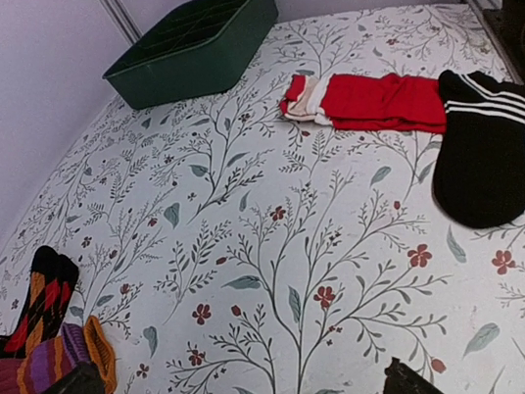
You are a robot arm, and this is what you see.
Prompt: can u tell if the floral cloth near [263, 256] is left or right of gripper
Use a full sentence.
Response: With the gripper as reference, the floral cloth near [263, 256] sits to the right.

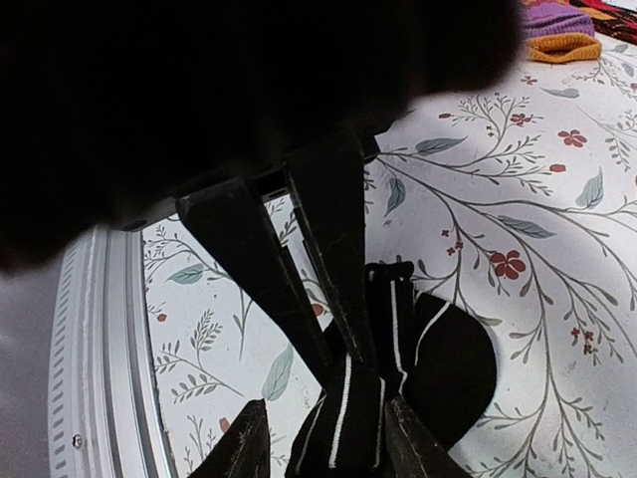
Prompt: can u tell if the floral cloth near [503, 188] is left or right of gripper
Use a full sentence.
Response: With the gripper as reference, the floral cloth near [503, 188] sits to the right.

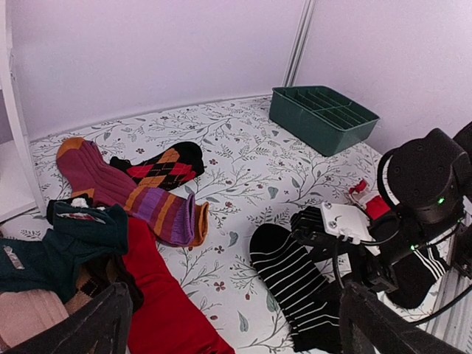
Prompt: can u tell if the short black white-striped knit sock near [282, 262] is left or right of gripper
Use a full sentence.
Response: With the gripper as reference, the short black white-striped knit sock near [282, 262] sits to the right.

